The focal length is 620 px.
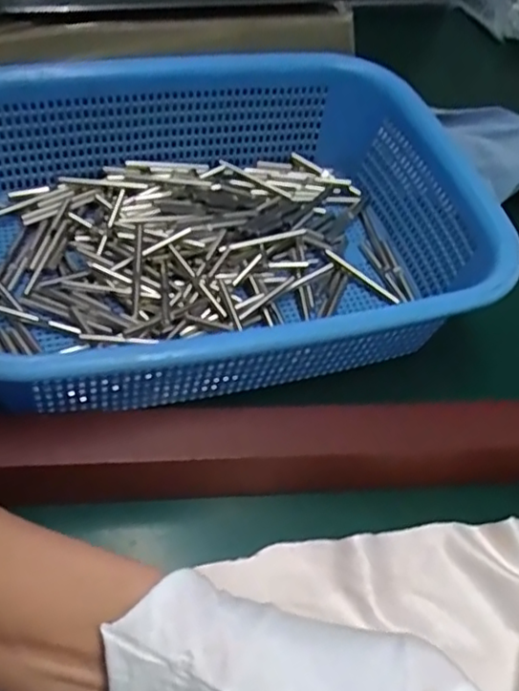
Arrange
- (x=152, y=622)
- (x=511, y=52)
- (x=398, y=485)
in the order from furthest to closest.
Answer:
(x=511, y=52) → (x=398, y=485) → (x=152, y=622)

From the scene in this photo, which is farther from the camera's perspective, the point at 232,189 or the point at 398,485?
the point at 232,189

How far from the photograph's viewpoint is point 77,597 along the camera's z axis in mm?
188

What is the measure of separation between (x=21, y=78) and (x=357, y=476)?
0.885 ft

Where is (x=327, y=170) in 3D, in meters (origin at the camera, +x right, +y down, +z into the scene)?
(0.045, -0.116, 0.430)

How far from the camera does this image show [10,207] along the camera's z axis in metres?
0.366

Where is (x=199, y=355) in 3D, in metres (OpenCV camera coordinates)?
(-0.024, 0.004, 0.251)

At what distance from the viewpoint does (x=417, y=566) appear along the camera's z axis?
0.928 ft

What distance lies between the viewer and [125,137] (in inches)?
15.10

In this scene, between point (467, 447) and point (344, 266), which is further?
point (344, 266)

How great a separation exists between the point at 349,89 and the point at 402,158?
57 mm

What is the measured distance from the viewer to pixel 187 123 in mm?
393

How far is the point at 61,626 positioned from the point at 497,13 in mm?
628

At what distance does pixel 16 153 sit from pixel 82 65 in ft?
0.202

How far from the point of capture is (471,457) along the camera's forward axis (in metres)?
0.294

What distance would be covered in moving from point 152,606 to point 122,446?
8.8cm

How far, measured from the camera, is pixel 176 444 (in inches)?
10.18

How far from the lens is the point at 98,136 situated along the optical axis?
377mm

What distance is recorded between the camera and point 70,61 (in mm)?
355

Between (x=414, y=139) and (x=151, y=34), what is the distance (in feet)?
0.529

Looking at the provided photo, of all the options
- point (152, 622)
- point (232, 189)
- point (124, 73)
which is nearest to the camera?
point (152, 622)

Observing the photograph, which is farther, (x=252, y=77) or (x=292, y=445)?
(x=252, y=77)

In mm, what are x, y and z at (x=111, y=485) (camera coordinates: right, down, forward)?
(-65, 61, 265)
